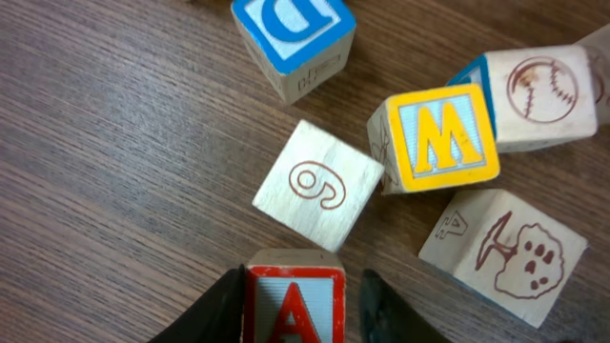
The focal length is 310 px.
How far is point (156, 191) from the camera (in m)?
0.125
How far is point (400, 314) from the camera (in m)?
0.065
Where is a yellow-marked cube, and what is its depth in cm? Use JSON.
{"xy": [429, 127], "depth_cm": 9.3}
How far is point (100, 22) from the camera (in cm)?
13.2
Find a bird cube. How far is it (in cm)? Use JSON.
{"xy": [498, 244], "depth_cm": 9.1}
